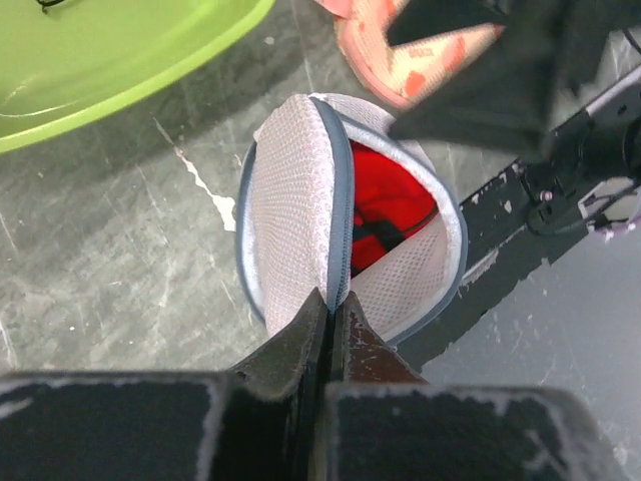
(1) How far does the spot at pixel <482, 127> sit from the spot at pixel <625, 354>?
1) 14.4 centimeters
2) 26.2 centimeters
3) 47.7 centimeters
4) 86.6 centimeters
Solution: 3
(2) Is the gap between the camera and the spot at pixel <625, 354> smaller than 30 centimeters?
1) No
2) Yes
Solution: 1
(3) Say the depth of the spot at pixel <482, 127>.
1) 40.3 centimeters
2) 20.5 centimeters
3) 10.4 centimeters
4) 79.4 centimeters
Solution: 2
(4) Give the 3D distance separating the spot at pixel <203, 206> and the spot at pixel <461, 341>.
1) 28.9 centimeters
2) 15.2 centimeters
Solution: 1
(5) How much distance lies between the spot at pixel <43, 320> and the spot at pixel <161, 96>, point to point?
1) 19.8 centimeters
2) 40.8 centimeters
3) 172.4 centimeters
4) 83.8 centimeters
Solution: 1
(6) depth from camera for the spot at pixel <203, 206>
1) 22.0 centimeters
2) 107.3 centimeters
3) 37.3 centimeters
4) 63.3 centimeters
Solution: 3
